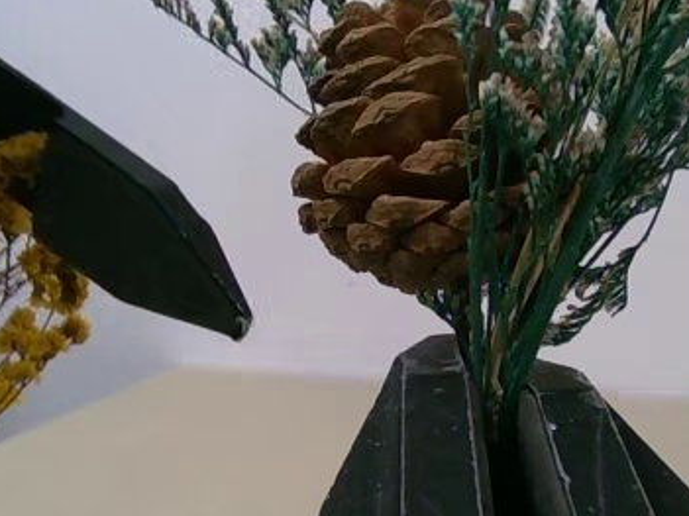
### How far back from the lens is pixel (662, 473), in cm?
I'd say 6.7 cm.

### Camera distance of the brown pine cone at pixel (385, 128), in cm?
I'd estimate 9.5 cm.

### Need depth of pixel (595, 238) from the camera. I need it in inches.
The depth is 3.4 in.

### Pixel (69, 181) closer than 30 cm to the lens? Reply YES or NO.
YES.

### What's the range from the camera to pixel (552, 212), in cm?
Depth: 8.5 cm.

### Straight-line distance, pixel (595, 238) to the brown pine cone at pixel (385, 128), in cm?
2.8 cm or so.

